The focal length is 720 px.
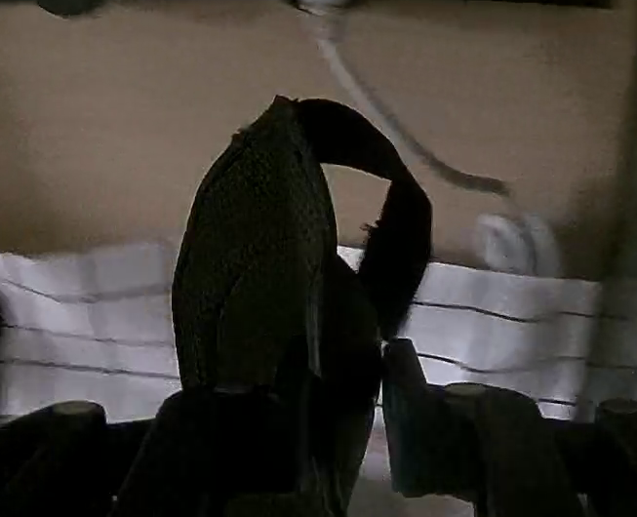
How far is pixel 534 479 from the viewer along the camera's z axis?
0.072 metres

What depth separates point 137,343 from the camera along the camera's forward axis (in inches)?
17.19

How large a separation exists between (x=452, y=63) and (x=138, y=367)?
268mm

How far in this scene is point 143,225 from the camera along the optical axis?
1.366 feet

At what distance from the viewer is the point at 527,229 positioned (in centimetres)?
37.1

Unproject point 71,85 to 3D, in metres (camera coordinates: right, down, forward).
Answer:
(-0.139, -0.095, 0.374)

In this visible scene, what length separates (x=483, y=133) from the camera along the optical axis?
36.7 cm

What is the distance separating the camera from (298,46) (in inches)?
13.93

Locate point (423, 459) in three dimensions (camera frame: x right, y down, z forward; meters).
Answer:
(0.014, 0.028, 0.094)

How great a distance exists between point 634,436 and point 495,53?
30.0 cm

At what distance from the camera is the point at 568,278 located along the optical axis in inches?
14.58

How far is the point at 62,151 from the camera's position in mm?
396

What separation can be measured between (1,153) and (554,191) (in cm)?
32.4

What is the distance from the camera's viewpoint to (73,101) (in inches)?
14.94

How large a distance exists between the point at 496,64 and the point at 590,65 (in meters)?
0.051

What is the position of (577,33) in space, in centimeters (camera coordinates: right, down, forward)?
(13.2, -11.3, 33.3)
